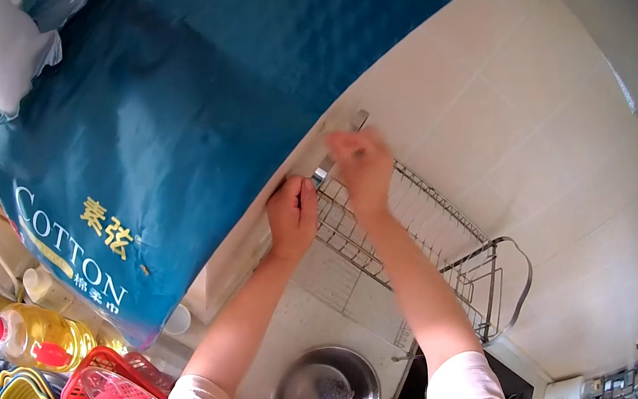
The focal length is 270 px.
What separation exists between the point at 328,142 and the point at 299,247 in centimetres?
13.7

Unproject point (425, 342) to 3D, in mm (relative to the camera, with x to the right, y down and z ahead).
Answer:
(136, 169, 283)

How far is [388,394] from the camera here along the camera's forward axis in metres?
0.526

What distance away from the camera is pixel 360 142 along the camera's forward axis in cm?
31.8

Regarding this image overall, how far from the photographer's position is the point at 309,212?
0.327 m

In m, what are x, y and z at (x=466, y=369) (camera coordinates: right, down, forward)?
(0.164, 0.173, 0.218)

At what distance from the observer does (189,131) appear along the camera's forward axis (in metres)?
0.061

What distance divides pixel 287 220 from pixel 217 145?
26.7cm

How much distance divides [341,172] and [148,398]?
1.358ft

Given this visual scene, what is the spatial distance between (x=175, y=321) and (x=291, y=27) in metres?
0.502

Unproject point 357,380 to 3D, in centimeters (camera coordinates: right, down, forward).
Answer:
(9.3, 38.2, 48.6)

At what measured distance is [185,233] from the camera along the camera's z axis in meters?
0.066

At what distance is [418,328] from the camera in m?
0.289

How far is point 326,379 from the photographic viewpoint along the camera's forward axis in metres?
0.454

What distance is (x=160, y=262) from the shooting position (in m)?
0.068

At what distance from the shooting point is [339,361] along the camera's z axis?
0.502 m
